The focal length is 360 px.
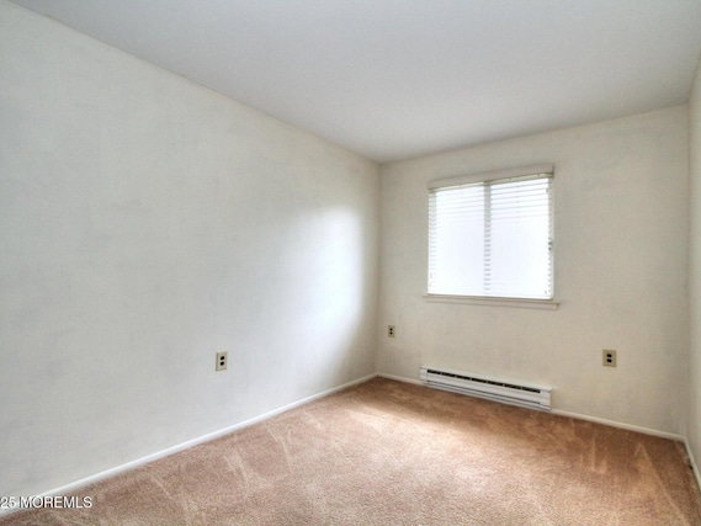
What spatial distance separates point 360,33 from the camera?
1.77 m

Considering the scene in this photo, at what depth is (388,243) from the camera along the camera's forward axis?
382 cm

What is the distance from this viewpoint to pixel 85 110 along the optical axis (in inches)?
73.8

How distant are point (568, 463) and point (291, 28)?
277cm

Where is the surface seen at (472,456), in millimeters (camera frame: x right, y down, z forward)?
(729, 1150, 2108)

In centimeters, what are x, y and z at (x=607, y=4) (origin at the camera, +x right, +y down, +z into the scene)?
(111, -112, 151)

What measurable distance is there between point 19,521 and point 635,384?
11.6 ft

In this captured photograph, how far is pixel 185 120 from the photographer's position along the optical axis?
89.5 inches

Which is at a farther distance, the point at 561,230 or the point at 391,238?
the point at 391,238

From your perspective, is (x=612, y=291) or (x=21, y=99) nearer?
(x=21, y=99)

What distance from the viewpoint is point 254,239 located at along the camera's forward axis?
265 cm

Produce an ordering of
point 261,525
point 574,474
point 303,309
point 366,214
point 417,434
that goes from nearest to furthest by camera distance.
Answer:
point 261,525 < point 574,474 < point 417,434 < point 303,309 < point 366,214

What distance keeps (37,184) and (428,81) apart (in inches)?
83.3

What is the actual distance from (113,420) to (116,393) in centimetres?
14

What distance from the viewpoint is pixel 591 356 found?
8.64 feet

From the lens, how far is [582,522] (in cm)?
152

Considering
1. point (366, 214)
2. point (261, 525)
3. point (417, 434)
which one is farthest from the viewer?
point (366, 214)

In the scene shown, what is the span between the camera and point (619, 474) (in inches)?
74.2

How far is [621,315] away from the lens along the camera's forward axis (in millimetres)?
2525

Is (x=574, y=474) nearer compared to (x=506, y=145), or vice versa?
(x=574, y=474)

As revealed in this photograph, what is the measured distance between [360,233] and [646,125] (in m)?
2.41

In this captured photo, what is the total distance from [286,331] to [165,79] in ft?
6.14

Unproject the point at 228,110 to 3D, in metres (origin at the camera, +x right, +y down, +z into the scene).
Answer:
(-0.83, -1.05, 2.50)
